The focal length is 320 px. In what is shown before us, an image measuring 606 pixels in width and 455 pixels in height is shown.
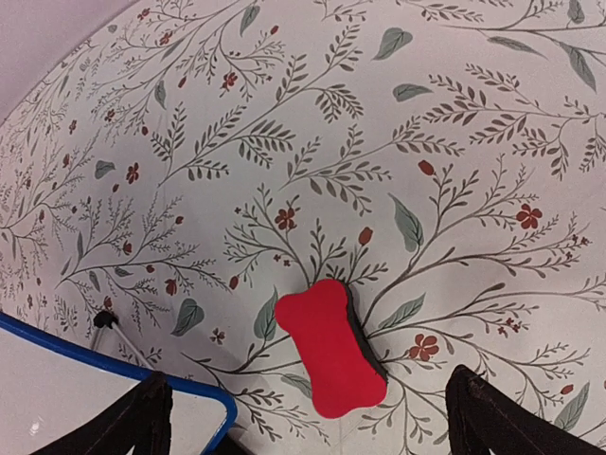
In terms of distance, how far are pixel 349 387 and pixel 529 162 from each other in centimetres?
15.4

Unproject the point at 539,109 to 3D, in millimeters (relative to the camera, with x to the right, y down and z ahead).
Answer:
(137, -68, 146)

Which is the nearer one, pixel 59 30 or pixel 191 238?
pixel 191 238

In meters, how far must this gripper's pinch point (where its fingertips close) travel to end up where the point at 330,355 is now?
0.06

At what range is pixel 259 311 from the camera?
0.19m

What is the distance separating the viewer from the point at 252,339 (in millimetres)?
186

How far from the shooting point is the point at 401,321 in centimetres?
16.1

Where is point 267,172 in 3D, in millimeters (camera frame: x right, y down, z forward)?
(-23, -32, 196)

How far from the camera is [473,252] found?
153 millimetres

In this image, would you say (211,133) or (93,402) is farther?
(211,133)

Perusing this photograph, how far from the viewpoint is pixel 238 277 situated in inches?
7.64

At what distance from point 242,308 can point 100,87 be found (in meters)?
0.28

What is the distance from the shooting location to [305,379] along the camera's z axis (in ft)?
0.57

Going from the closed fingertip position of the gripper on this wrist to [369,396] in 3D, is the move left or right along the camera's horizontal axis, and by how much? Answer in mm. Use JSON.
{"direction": "right", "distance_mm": 31}

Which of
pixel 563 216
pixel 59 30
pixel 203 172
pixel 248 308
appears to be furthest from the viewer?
pixel 59 30

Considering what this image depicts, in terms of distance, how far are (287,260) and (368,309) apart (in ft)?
0.18

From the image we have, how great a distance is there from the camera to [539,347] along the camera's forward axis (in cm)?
13.3

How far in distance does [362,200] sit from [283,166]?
52 mm

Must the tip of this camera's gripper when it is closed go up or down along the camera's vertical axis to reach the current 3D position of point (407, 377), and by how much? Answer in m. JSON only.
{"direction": "down", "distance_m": 0.030}

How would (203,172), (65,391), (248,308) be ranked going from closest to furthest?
1. (65,391)
2. (248,308)
3. (203,172)

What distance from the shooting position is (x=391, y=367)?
0.16 meters

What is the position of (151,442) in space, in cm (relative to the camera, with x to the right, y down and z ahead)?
(-4.7, 6.6, 7.6)

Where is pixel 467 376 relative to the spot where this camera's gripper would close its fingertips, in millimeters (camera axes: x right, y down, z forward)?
(47, -8, -14)

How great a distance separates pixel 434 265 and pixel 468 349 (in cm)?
4.9

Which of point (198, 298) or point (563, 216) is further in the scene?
point (198, 298)

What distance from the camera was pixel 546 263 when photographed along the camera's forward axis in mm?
138

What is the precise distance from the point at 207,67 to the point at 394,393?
25.8cm
